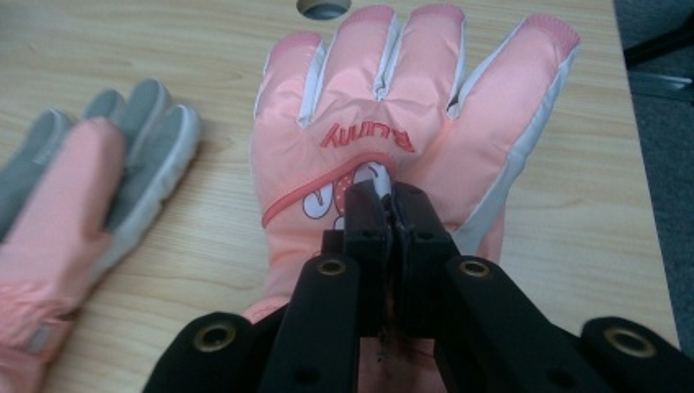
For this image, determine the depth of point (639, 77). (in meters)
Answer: about 1.049 m
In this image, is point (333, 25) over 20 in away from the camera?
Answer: no
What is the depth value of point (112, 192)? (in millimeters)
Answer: about 195 mm
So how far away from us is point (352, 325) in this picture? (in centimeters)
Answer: about 5.5 cm
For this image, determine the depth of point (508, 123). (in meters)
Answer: about 0.112 m
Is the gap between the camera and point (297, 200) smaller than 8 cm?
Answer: no
